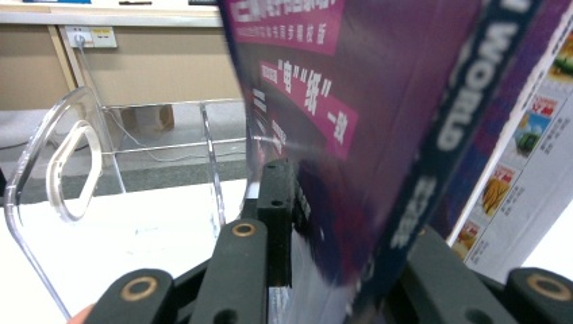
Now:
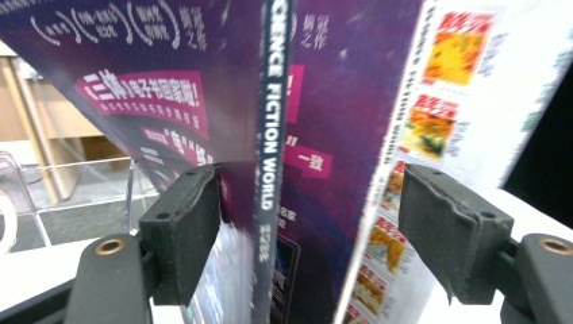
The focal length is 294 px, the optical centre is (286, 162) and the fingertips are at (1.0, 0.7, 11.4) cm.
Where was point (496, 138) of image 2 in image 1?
out of view
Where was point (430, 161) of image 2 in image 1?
[562, 84]
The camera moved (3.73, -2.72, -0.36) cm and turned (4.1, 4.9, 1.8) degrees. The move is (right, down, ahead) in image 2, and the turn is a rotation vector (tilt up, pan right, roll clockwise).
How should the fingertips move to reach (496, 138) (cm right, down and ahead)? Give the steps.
In image 1: out of view, so can't triangulate
Depth by eye ≈ 12.0 cm
Right of the camera = (x - centre x) * depth / focal length = (496 - 286) * 12.0 / 294 = 8.6 cm
Down from the camera = (y - centre y) * depth / focal length = (138 - 162) * 12.0 / 294 = -1.0 cm
From the fingertips = (right, down, depth) - fingertips = (8.6, -1.0, 12.0) - (1.0, 0.7, 11.4) = (7.6, -1.7, 0.6) cm
Between the fingers? no
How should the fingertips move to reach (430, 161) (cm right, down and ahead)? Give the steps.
In image 1: (562, 84)
Lens distortion: small
Corrected for the turn = (562, 84) rotated by (-4.1, -4.9, -1.8) degrees = (512, 103)
Disparity in x = 512 - 430 = 82 px
Pixels from centre = 512 - 286 = 226 px
Depth = (focal length * move right - pixels from centre * move ahead) / disparity = (294 * 3.73 - 226 * (-0.36)) / 82 = (1096.62 - (-81.36)) / 82 = 1177.98 / 82 = 14.4 cm
Right of the camera = (x - centre x) * depth / focal length = (430 - 286) * 14.4 / 294 = 7.1 cm
Down from the camera = (y - centre y) * depth / focal length = (161 - 162) * 14.4 / 294 = 0.0 cm
From the fingertips = (right, down, depth) - fingertips = (7.1, 0.0, 14.4) - (1.0, 0.7, 11.4) = (6.1, -0.7, 3.0) cm
Between the fingers? no
